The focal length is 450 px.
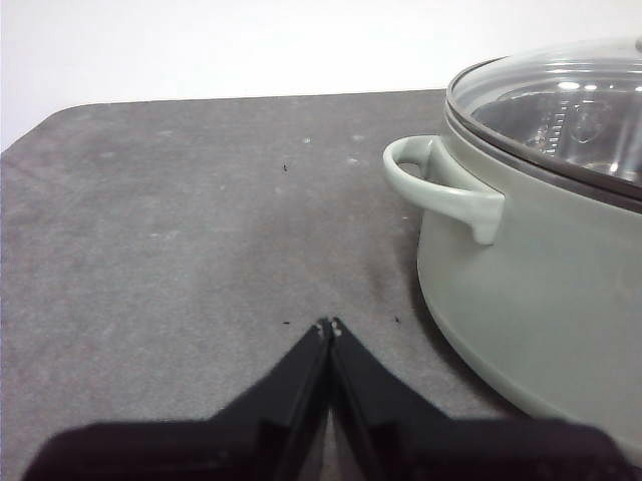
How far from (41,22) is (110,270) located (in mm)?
519

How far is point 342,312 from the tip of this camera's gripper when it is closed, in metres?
0.186

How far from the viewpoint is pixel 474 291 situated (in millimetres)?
223

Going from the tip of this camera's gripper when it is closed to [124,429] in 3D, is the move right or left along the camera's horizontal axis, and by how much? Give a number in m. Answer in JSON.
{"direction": "left", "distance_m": 0.025}

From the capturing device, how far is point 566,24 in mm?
734

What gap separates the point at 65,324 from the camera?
31.0cm

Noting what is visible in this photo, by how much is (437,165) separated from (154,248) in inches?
10.07

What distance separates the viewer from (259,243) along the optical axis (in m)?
0.389

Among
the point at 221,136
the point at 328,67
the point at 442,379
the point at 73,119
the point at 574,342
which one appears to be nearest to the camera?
the point at 574,342

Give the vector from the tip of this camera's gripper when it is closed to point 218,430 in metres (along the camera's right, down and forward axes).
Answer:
(-0.013, -0.004, -0.077)

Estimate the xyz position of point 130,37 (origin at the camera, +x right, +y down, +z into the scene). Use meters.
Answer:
(-0.296, -0.306, 0.686)

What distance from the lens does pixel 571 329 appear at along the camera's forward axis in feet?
0.620

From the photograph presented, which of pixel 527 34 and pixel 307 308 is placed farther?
pixel 527 34

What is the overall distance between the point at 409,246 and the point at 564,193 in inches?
8.35

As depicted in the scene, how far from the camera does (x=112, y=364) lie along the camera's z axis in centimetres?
28.0

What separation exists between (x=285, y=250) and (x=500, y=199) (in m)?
0.218

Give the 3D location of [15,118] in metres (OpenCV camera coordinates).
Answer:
(-0.502, -0.197, 0.732)

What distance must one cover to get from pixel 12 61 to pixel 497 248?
30.82 inches

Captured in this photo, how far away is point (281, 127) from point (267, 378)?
1.848ft

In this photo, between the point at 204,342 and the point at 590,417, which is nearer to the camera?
the point at 590,417

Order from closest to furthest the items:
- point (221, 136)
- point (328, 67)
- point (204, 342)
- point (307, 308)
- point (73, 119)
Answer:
point (204, 342), point (307, 308), point (221, 136), point (73, 119), point (328, 67)

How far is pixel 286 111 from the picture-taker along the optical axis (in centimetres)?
68.2

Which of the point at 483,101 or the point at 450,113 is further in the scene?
the point at 483,101

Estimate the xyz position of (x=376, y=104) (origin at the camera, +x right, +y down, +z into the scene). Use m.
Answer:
(0.074, -0.210, 0.701)

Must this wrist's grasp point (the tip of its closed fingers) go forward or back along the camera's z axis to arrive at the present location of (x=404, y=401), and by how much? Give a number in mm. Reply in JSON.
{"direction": "back", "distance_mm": 48}

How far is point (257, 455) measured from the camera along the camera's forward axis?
0.176 feet

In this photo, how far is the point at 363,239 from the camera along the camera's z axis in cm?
39.1
